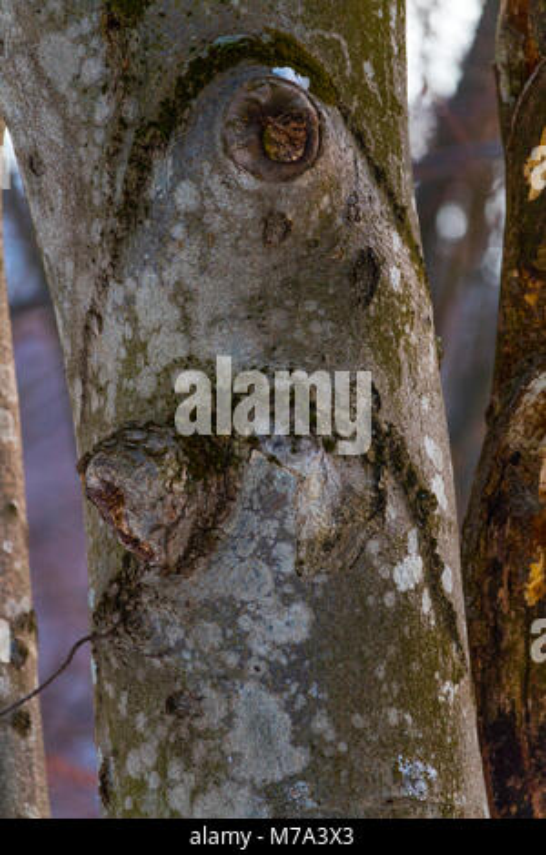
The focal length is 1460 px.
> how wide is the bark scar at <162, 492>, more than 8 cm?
Yes
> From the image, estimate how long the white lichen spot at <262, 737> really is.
Best guess, 8.1 cm.
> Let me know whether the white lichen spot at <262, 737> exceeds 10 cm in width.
No
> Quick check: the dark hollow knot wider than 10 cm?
No
